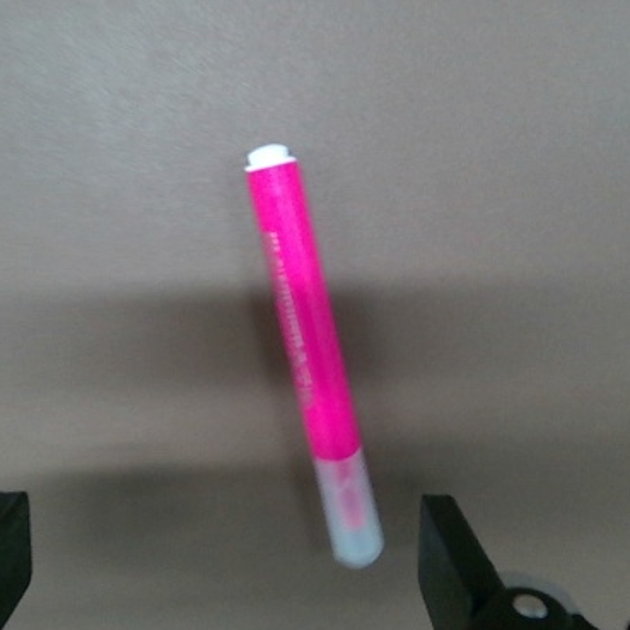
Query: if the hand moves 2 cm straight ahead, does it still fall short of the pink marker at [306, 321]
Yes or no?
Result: yes
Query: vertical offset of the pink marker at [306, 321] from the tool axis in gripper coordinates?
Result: 4.1 cm up
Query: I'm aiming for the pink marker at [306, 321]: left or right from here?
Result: right
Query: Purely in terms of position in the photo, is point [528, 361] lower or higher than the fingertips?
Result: higher
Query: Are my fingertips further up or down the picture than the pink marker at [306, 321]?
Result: down
